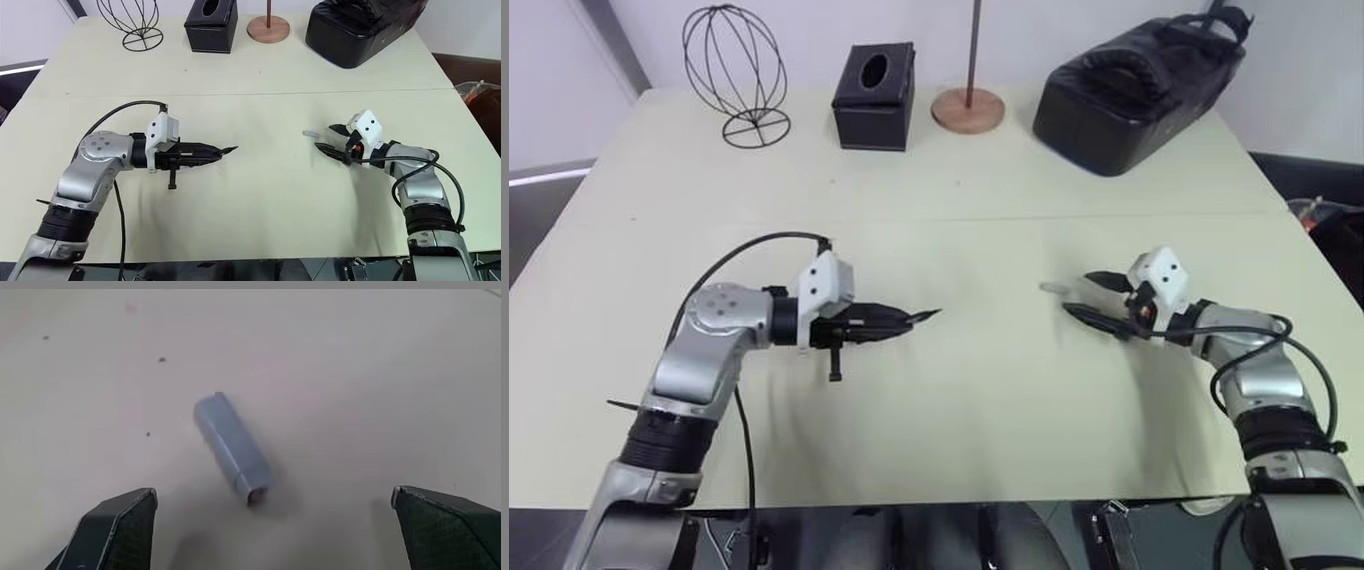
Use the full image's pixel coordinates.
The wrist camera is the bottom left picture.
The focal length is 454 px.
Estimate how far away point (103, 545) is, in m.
0.070
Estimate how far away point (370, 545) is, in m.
0.113
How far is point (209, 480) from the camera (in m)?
0.125
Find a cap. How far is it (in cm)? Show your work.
Pixel: (235, 447)
Endpoints: (216, 459), (252, 437)
Apparent size = √((252 − 216)² + (459 − 437)²) = 42 px
Physical size ≈ 1.2 cm
Depth = focal length × physical size ÷ apparent size = 454 × 1.2 ÷ 42 = 13.0 cm
